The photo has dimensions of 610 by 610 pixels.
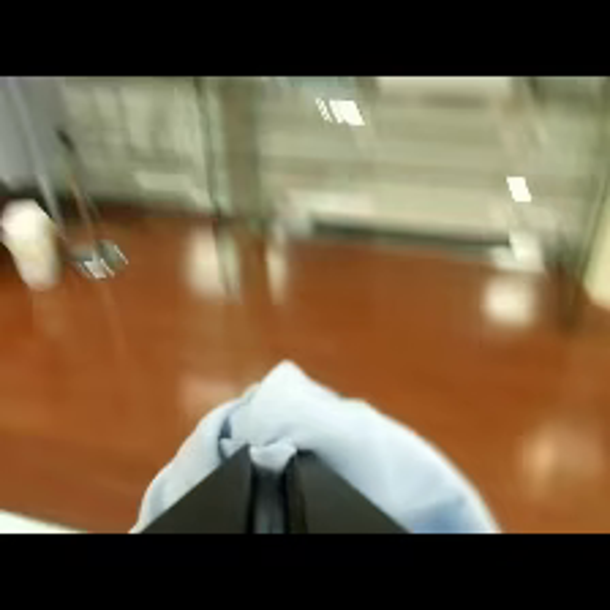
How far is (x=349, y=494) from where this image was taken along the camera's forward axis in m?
0.15

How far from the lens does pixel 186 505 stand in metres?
0.14
